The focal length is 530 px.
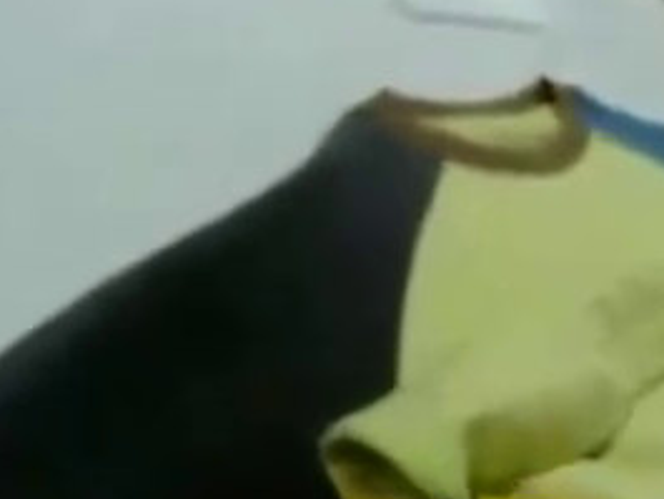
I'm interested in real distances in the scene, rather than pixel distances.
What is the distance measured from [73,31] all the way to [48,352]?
9.17 inches

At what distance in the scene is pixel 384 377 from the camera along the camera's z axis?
0.151m

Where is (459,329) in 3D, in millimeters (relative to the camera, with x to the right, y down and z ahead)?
(41, 26, 168)

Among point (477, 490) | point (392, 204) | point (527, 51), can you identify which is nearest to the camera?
point (477, 490)

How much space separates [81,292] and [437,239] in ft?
0.423

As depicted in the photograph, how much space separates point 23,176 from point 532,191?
224 mm

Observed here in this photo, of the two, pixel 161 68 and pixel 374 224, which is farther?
pixel 161 68

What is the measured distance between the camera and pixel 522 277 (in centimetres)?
19.1

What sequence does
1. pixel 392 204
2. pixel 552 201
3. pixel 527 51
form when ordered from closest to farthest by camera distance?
1. pixel 392 204
2. pixel 552 201
3. pixel 527 51

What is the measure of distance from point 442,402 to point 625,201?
0.608ft

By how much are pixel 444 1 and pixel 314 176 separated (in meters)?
0.298

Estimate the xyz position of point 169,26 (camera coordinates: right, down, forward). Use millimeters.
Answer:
(-107, -136, 301)

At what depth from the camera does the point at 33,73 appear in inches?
9.72

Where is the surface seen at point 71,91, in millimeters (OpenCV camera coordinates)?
(-135, -78, 239)

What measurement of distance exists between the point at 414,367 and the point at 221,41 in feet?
0.752

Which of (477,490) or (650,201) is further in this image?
(650,201)

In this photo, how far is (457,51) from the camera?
0.344 meters

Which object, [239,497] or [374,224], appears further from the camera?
[374,224]

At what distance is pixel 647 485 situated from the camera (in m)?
0.128

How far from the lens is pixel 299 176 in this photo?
209mm

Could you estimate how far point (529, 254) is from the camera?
0.201 m

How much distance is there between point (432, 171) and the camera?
0.228 metres

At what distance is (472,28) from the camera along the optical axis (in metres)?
0.384
